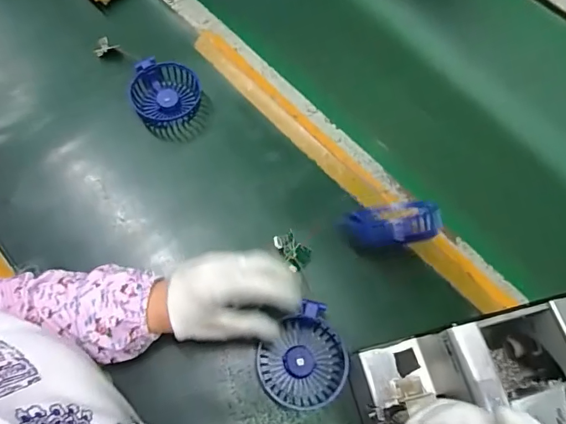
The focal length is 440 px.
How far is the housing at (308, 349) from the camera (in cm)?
45.1
